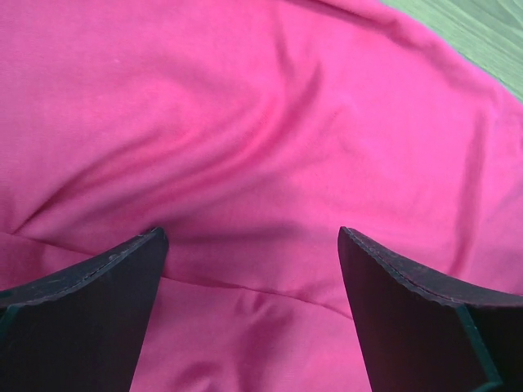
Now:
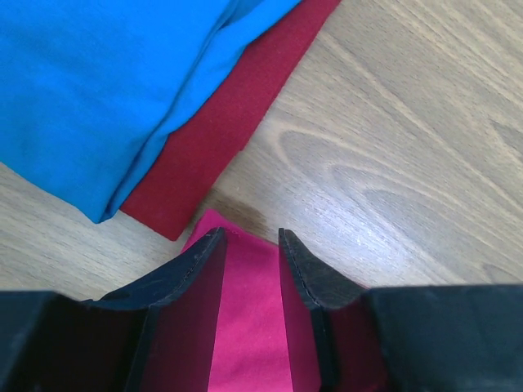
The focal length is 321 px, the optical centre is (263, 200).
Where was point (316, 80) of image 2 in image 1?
out of view
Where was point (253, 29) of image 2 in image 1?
out of view
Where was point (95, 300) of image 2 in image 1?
on the gripper
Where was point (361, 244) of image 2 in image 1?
out of view
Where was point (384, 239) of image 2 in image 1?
out of view
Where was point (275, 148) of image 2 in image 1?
out of view
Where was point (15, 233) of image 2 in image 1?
out of view
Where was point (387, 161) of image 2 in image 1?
out of view
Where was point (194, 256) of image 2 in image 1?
on the gripper
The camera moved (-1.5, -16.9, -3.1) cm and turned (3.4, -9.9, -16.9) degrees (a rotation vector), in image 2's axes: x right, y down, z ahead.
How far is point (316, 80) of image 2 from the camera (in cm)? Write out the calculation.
Match in image 1: out of view, so can't triangulate
Depth ≈ 16.6 cm
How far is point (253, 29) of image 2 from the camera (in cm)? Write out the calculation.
Match in image 1: out of view, so can't triangulate
Depth ≈ 13.4 cm
